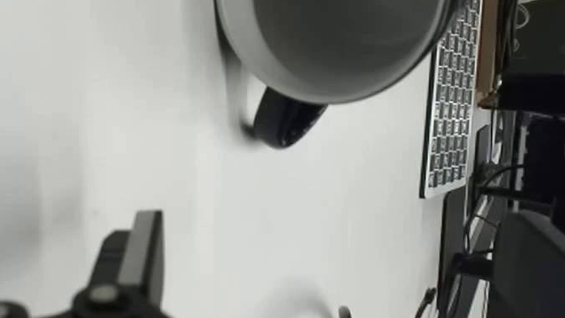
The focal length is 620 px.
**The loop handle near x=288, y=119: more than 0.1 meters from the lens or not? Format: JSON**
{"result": true}

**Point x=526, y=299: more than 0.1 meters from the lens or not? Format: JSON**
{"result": true}

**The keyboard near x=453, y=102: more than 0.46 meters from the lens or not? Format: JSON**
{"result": true}

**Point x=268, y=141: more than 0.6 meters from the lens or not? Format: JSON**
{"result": false}

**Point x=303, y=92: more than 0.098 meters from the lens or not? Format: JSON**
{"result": true}

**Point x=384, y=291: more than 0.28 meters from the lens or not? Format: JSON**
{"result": true}

